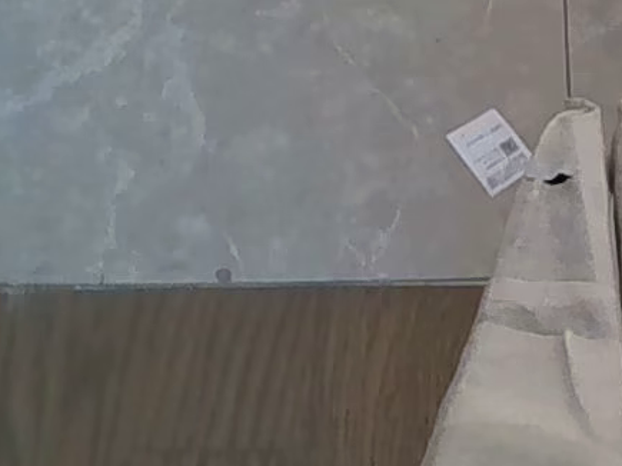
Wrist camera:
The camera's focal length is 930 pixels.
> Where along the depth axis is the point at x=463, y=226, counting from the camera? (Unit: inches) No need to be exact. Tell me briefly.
In this image, the depth of the point at x=463, y=226 is roughly 31 in.
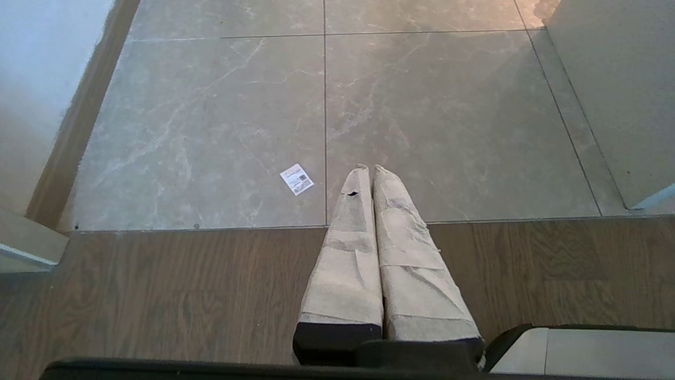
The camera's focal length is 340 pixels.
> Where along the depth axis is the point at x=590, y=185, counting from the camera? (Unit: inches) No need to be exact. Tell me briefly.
In this image, the depth of the point at x=590, y=185 is roughly 32 in.
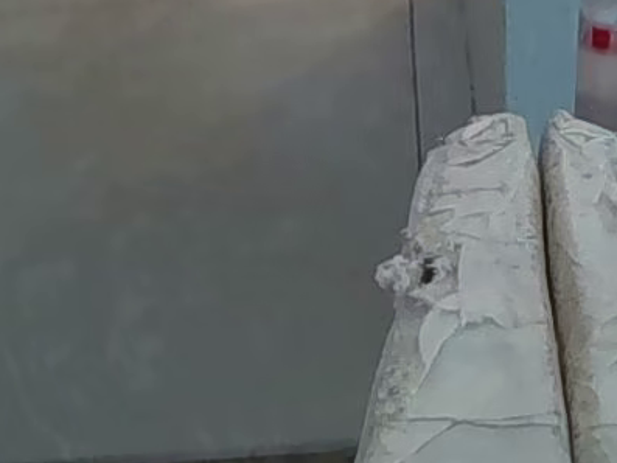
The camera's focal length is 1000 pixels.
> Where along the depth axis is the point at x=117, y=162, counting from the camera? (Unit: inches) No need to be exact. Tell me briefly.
In this image, the depth of the point at x=117, y=162 is roughly 43 in.
